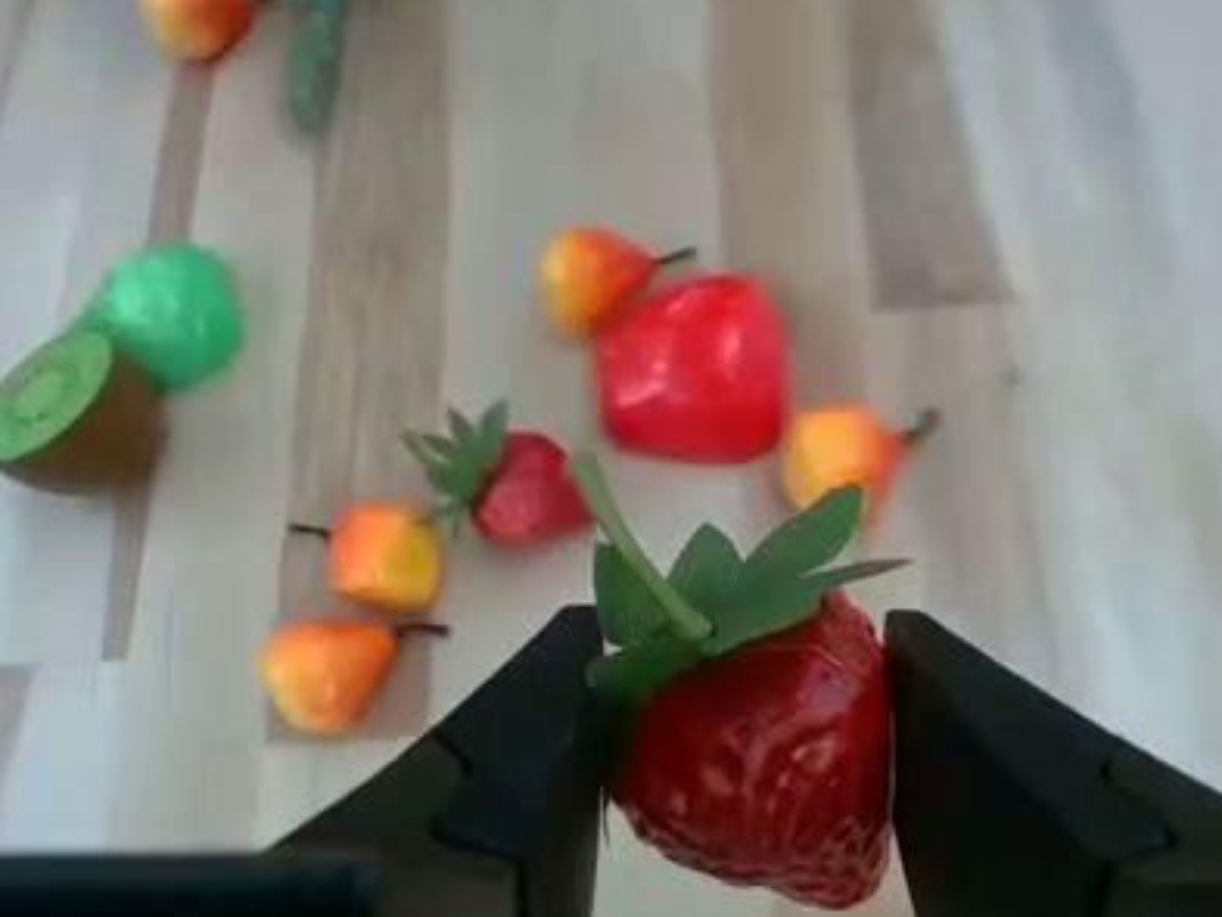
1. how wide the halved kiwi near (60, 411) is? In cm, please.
4.6 cm.
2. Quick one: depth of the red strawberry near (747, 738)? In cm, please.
8.8 cm.
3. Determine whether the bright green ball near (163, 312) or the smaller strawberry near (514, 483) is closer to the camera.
The smaller strawberry.
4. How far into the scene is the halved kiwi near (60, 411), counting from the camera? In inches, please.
10.9 in.
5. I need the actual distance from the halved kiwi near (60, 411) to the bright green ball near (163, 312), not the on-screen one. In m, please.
0.045 m.
